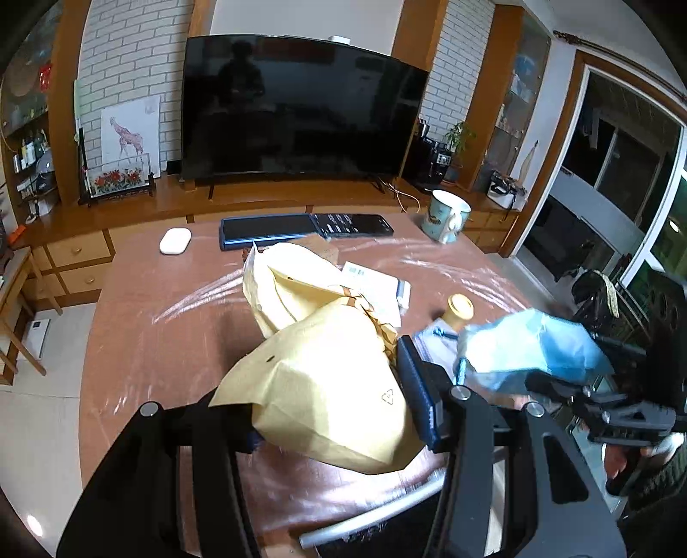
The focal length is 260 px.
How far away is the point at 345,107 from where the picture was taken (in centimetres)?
110.6

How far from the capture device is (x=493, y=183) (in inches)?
75.16

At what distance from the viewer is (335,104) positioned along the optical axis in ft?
3.537

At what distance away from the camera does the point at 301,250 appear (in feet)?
0.468

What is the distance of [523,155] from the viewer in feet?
5.897

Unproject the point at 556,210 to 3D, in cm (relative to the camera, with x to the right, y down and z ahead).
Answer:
(263.3, -86.4, 234.3)

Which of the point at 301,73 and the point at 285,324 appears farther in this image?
the point at 301,73

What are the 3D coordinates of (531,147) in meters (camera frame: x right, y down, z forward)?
(1.726, -1.205, 1.701)

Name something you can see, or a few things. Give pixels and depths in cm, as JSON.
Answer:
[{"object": "tabletop", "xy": [172, 326], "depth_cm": 25.3}, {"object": "crumpled yellow paper bag", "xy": [326, 386], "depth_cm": 7.4}]

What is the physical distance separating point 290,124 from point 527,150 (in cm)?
210.2

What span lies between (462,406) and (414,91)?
5.130 ft

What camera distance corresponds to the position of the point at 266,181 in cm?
128.2

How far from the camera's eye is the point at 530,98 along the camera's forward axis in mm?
1471

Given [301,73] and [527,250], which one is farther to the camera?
[527,250]

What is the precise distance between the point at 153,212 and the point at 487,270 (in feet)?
4.065

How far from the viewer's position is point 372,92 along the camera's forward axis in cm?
109.1

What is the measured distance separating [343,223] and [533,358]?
0.383 m
